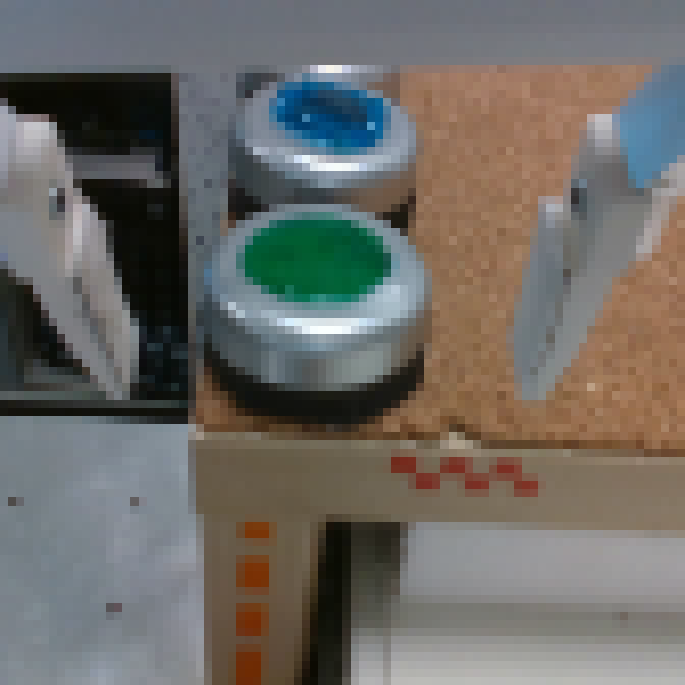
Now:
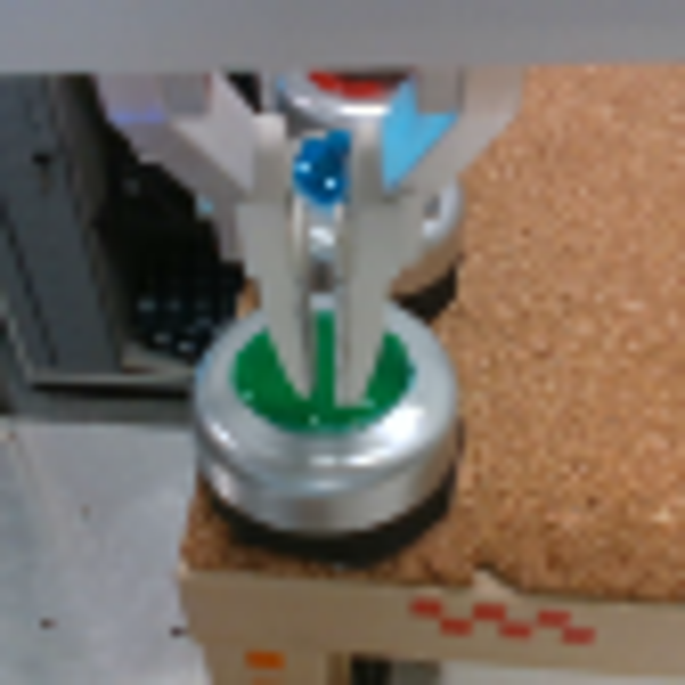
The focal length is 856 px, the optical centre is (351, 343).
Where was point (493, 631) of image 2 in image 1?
[457, 486]
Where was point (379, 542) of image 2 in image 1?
[366, 401]
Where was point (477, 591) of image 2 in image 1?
[446, 444]
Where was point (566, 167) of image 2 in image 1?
[495, 131]
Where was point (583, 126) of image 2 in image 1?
[506, 100]
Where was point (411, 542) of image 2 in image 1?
[391, 406]
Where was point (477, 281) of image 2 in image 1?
[426, 217]
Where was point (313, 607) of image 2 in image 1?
[307, 467]
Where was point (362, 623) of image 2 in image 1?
[347, 482]
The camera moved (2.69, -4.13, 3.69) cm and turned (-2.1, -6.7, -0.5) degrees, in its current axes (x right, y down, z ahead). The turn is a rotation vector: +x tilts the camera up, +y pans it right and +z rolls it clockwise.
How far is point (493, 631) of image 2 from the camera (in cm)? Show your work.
Same point in image 1: (457, 486)
Lens distortion: small
Corrected for the turn = (457, 486) rotated by (2.1, 6.7, 0.5) degrees = (559, 458)
Shift in y = 458 - 631 = -173 px
Pixels from centre = 458 - 343 = 115 px
Depth = (focal length * move down - pixels from centre * move ahead) / shift = (856 * (-4.13) - 115 * 3.69) / (-173) = (-3535.28 - 424.35) / (-173) = -3959.63 / (-173) = 22.9 cm
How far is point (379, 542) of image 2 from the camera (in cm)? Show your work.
Same point in image 1: (366, 401)
Lens distortion: small
Corrected for the turn = (366, 401) rotated by (2.1, 6.7, 0.5) degrees = (466, 370)
Shift in y = 370 - 542 = -172 px
Pixels from centre = 370 - 343 = 27 px
Depth = (focal length * move down - pixels from centre * move ahead) / shift = (856 * (-4.13) - 27 * 3.69) / (-172) = (-3535.28 - 99.63) / (-172) = -3634.91 / (-172) = 21.1 cm
